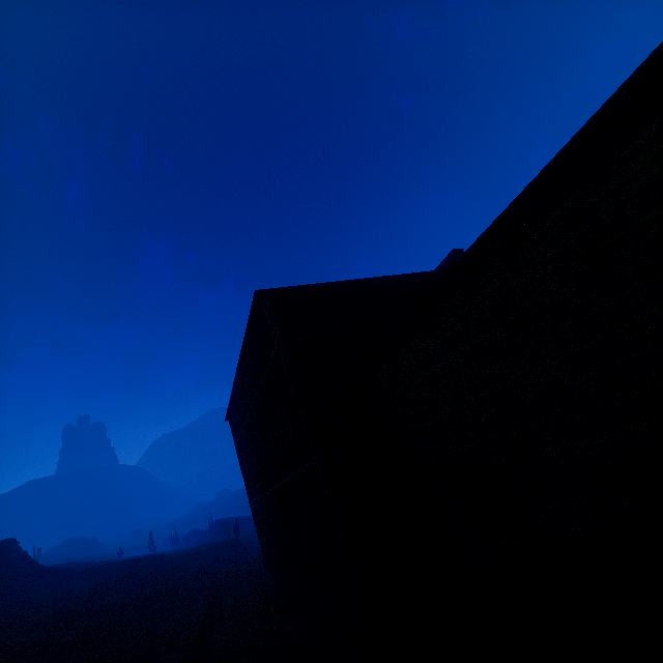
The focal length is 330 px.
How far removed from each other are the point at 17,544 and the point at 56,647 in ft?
158

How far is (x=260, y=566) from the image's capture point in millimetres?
30391

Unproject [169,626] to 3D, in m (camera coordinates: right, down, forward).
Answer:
(-9.49, 17.25, 19.41)

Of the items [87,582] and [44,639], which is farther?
[87,582]

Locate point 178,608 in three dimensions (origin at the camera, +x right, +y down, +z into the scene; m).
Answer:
(-10.32, 18.72, 22.39)

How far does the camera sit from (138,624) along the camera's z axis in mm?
19406

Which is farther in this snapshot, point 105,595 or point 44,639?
point 105,595

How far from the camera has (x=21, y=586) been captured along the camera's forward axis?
32.5m

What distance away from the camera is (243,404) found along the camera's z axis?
1870 centimetres

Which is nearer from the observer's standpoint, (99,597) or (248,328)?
(248,328)

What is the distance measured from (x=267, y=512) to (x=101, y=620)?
1296 cm

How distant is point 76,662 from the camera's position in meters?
14.9

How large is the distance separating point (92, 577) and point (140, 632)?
26871 millimetres

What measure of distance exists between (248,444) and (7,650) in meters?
13.1

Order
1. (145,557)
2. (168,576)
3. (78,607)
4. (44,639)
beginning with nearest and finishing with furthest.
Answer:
1. (44,639)
2. (78,607)
3. (168,576)
4. (145,557)

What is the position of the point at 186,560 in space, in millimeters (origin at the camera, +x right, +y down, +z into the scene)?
(-17111, 27168, 39250)

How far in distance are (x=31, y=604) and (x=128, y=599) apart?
10238 millimetres

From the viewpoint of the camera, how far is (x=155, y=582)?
104ft

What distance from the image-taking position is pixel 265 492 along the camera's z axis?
17.3m

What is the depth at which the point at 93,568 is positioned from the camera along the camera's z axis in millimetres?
40594

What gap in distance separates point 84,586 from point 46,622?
16801mm

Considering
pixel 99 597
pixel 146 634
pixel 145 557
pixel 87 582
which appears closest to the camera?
pixel 146 634

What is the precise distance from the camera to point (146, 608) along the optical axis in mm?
22219
